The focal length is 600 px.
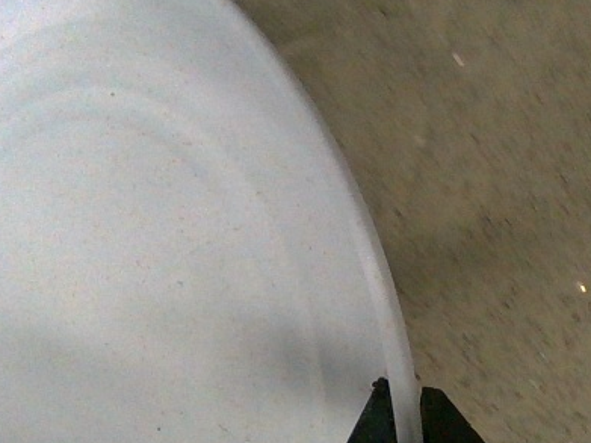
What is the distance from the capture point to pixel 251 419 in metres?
0.12

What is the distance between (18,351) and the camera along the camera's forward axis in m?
0.16

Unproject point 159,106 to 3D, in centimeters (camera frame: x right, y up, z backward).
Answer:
(-3.0, 2.5, -13.8)

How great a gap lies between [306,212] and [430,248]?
15.1 cm

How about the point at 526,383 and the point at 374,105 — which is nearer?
the point at 526,383

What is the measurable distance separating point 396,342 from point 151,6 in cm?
8.8

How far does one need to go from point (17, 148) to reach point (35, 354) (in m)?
0.05

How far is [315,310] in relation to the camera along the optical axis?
0.379ft

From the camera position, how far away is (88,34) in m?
0.15

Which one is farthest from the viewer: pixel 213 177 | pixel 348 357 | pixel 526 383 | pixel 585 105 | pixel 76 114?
pixel 585 105

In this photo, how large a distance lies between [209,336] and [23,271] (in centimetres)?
6.3

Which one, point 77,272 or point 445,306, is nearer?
point 77,272

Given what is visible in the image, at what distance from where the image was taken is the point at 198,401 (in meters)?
0.13

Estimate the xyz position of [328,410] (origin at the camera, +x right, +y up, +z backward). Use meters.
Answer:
(0.006, -0.036, -0.112)

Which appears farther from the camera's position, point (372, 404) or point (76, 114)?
point (76, 114)

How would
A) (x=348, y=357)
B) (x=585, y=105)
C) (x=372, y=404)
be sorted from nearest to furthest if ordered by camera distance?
(x=372, y=404) → (x=348, y=357) → (x=585, y=105)

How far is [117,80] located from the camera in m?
0.14

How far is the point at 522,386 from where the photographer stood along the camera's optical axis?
0.23 m

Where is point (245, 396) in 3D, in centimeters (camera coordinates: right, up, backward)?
(-1.0, -3.6, -12.2)

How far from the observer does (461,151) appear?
26.8cm

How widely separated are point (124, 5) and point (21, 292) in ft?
0.26

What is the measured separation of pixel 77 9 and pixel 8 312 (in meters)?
0.08

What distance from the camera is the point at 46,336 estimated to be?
15.5cm
